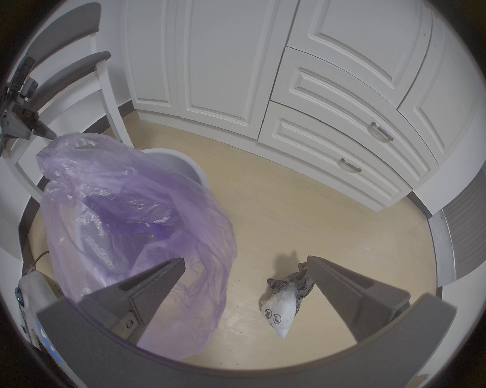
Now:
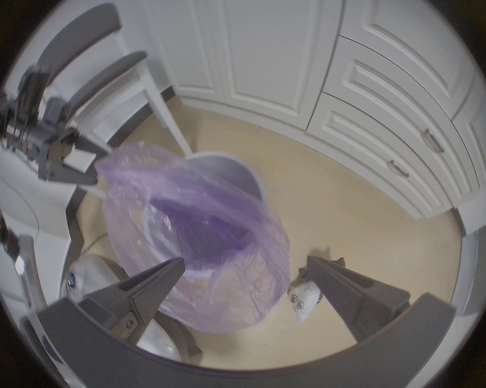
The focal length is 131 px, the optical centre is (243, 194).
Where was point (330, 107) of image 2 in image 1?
[278, 115]
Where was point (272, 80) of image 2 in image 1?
[225, 92]
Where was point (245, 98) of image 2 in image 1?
[199, 111]
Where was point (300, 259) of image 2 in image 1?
[266, 269]
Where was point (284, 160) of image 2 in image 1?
[237, 170]
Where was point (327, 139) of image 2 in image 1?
[278, 147]
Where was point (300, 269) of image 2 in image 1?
[268, 280]
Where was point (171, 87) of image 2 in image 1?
[130, 102]
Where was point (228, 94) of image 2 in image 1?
[183, 107]
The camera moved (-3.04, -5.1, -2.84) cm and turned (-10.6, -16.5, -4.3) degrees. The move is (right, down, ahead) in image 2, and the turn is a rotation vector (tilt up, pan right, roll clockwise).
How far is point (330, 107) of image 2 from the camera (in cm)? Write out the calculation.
In image 1: (278, 115)
Lens distortion: too large to triangulate
Depth by eye ≈ 33.3 cm
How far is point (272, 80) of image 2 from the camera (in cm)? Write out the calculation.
In image 1: (225, 92)
Lens distortion: too large to triangulate
Depth by eye ≈ 36.1 cm
